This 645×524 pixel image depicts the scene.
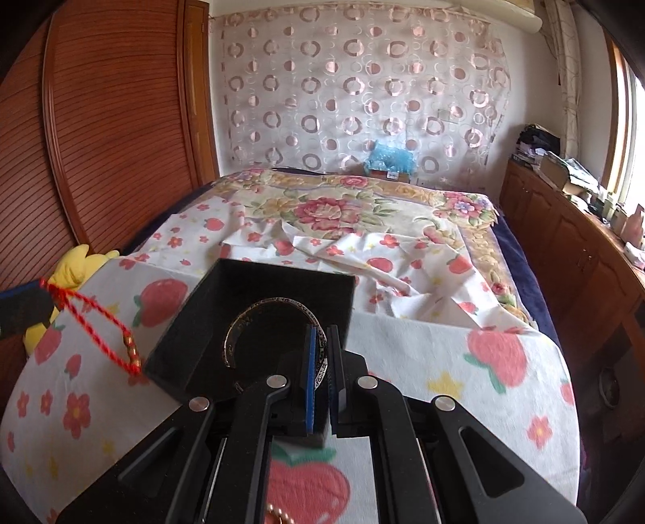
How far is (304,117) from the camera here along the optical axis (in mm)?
1666

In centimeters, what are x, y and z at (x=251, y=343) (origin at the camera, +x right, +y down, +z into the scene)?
(-6.2, 6.3, 20.7)

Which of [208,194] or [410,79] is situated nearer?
[208,194]

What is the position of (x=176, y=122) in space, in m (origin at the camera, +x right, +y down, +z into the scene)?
(-0.688, -0.707, 0.872)

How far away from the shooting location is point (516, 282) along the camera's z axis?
2.182 ft

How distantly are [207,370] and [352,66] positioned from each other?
1.969m

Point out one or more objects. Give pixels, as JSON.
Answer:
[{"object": "metal bangle", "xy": [274, 323]}]

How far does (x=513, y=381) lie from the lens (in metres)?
0.167

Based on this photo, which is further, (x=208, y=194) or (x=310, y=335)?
(x=208, y=194)

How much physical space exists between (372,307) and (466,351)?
1.221 feet

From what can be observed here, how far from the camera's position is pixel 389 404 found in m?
0.065

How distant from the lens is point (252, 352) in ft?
0.660

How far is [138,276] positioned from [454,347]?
1.323 feet

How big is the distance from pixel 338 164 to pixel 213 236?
1.395 metres

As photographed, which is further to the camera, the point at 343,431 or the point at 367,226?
the point at 367,226

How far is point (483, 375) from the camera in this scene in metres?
0.179

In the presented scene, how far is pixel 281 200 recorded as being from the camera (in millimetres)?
1082

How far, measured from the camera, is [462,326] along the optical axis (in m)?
0.433
